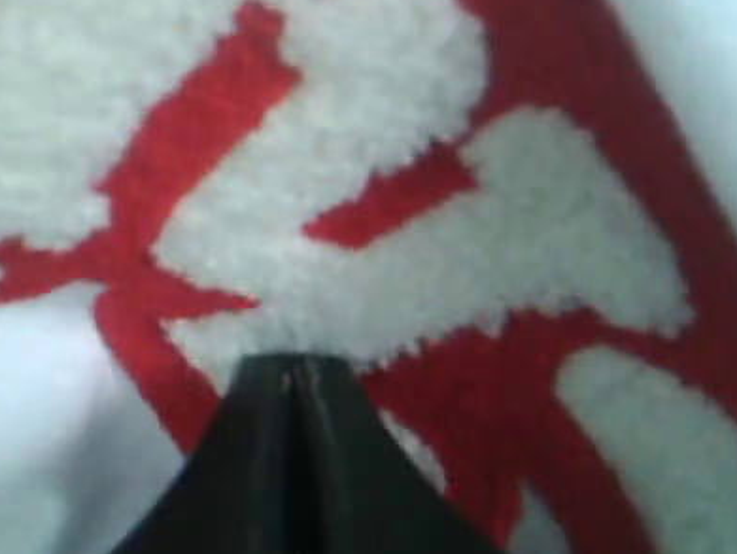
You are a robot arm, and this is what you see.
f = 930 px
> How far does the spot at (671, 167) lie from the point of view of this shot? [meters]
0.101
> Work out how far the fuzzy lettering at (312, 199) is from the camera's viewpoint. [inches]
4.2
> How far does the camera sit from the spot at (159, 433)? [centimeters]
11.7
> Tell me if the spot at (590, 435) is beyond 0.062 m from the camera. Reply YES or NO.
YES
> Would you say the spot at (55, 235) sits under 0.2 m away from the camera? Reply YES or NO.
YES
